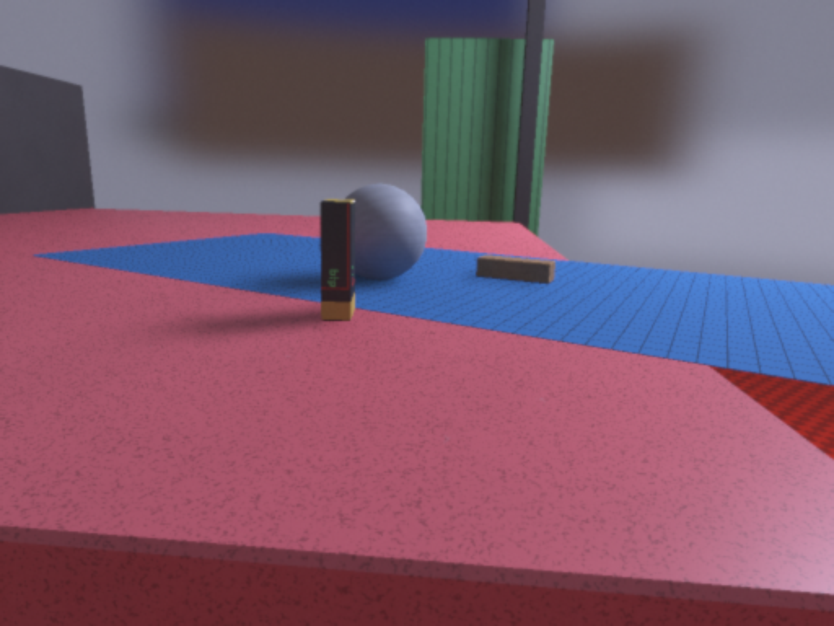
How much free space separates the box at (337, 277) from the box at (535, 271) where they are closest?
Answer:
0.14 metres
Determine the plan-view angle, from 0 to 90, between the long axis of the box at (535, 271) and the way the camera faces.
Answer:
65 degrees
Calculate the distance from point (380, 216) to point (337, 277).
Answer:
0.10 metres
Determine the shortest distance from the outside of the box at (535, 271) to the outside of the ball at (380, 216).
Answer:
0.04 metres
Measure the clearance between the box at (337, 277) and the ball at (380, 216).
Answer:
0.06 metres
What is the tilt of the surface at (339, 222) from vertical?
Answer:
0 degrees
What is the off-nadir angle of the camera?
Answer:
76 degrees
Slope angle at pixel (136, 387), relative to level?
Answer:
0 degrees
